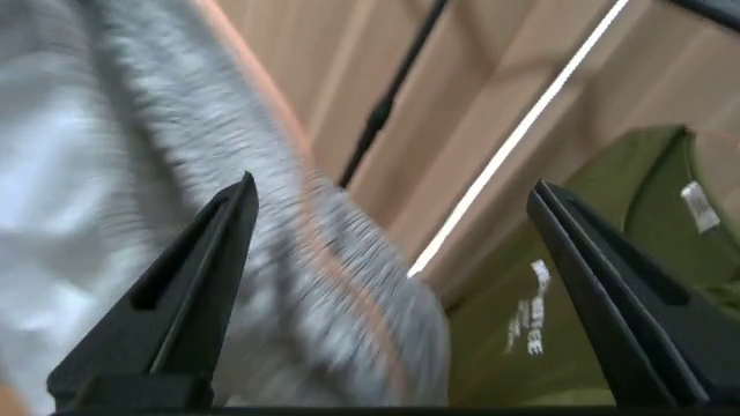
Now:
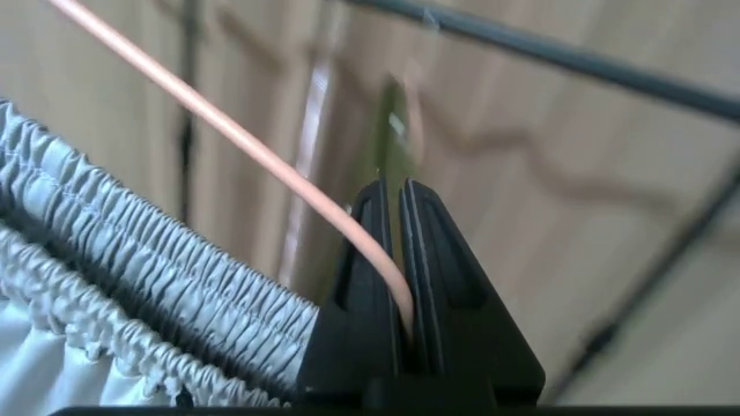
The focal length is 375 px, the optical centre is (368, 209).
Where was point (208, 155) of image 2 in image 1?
[375, 141]
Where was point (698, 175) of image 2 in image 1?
out of view
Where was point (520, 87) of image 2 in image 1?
out of view
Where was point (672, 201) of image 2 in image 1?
out of view
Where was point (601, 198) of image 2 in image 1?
out of view
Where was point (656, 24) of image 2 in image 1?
out of view
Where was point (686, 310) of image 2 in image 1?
out of view
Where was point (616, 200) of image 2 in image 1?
out of view
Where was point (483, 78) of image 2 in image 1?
out of view
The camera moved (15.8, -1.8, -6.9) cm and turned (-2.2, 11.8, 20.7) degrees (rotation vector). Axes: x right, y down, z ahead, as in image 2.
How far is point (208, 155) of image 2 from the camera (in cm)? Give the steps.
Same point in image 1: (375, 141)
Lens distortion: small
Without the rotation = (375, 141) rotated by (2.2, -11.8, -20.7) degrees = (270, 141)
Shift in x = 270 - 208 = 62 px
Pixels from centre = 270 - 368 = -98 px
Depth = (focal length * move right - pixels from centre * move ahead) / shift = (375 * 15.8 - (-98) * (-6.9)) / 62 = (5925 - 676.2) / 62 = 5248.8 / 62 = 84.7 cm
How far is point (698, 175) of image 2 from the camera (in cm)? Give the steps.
Same point in image 1: out of view, so can't triangulate
Depth by eye ≈ 57.2 cm
